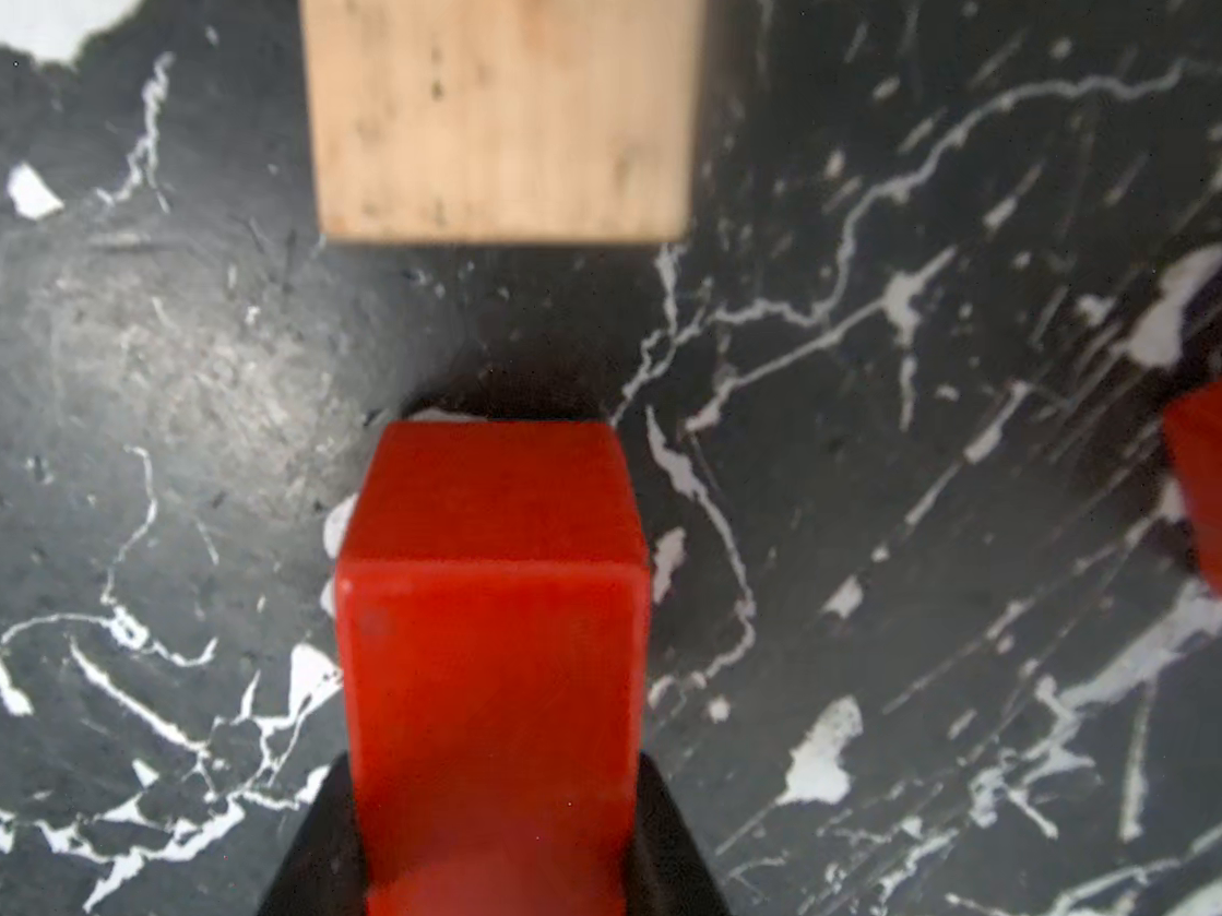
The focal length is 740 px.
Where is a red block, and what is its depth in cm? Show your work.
Pixel: (496, 590)
Opposite edges: (347, 716), (639, 716)
Span in the image = 639 − 347 = 292 px
Actual span ≈ 2.8 cm
Distance = focal length × actual span / span in the image = 740 × 2.8 / 292 = 7.1 cm
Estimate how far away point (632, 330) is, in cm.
9.1
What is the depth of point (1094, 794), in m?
0.113
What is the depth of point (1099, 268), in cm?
8.8
